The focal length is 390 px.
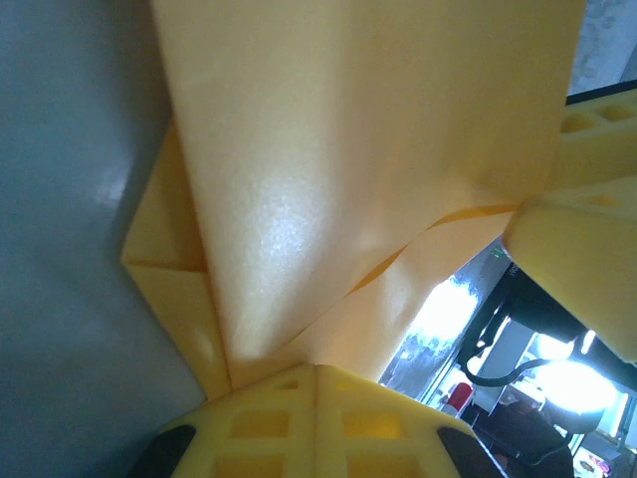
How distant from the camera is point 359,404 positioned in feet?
0.237

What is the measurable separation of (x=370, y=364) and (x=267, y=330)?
0.205 feet

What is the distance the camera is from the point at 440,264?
12.4 centimetres

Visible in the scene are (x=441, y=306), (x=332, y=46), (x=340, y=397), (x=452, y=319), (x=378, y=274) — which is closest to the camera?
(x=332, y=46)

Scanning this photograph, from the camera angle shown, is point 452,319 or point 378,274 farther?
point 452,319

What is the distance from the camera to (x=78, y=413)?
0.051 m

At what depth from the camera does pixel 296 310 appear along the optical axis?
2.99 inches

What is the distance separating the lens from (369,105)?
2.47 inches

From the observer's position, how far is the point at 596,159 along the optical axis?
103mm

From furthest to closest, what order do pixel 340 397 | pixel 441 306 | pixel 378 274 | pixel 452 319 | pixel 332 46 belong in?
1. pixel 452 319
2. pixel 441 306
3. pixel 378 274
4. pixel 340 397
5. pixel 332 46

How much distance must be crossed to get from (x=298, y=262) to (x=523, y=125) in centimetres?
7.5

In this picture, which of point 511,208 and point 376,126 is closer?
point 376,126

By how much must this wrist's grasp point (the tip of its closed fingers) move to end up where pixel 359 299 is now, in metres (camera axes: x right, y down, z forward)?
(0.011, -0.020, 0.002)

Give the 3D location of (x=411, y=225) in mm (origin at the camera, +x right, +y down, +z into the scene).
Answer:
(24, -4, 96)

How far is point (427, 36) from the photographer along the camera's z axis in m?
0.066

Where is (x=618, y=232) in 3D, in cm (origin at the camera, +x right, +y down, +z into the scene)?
(6.0, -0.2, 7.6)

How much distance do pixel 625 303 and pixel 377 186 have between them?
5.7 centimetres

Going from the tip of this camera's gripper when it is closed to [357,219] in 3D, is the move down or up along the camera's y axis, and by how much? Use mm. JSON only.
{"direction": "up", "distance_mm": 39}

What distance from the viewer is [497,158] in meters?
0.104

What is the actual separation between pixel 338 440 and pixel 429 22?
0.070m

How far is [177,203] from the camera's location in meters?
0.047

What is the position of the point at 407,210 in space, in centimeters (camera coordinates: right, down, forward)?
(2.2, -0.7, 9.1)

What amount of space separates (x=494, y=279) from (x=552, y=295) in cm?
24.8

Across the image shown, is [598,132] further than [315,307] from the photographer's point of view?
Yes

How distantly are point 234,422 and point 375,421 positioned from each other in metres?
0.026

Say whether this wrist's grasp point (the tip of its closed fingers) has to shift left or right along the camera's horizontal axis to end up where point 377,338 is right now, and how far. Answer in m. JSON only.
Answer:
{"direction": "right", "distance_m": 0.019}

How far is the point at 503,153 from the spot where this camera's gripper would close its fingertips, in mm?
77
